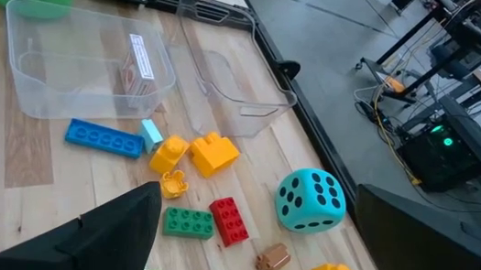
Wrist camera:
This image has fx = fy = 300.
Which way would a fan aimed from the cyan die at (310, 200) at the long blue brick at (88, 134) push the air, right or left as seen by the camera? left
From the camera's view, would pushing the cyan die at (310, 200) on its right side make it slide toward the long blue brick at (88, 134)? yes
